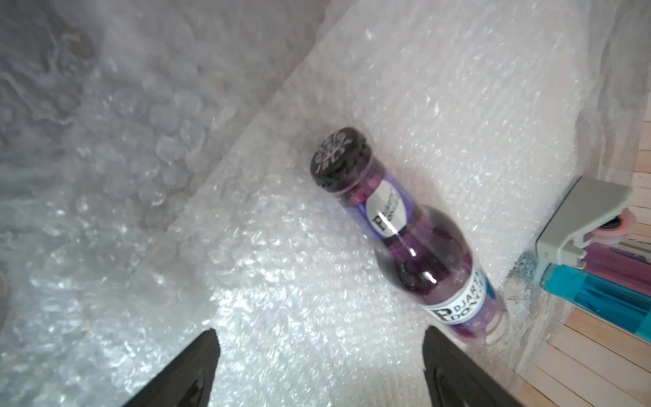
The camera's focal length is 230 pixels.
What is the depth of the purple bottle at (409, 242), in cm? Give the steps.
Real size ~ 4.8 cm
Edges: (382, 271), (439, 211)
Apparent size = sqrt((439 - 382)**2 + (271 - 211)**2) = 83 px
Depth = focal length * real size / apparent size = 230 * 4.8 / 83 = 13.3 cm
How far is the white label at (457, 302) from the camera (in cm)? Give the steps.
Real size ~ 3.9 cm
Edges: (437, 318), (486, 282)
Apparent size = sqrt((486 - 437)**2 + (318 - 282)**2) = 61 px
Depth = focal length * real size / apparent size = 230 * 3.9 / 61 = 14.7 cm
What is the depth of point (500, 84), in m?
0.174
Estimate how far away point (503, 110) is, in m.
0.185
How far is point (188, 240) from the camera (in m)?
0.107
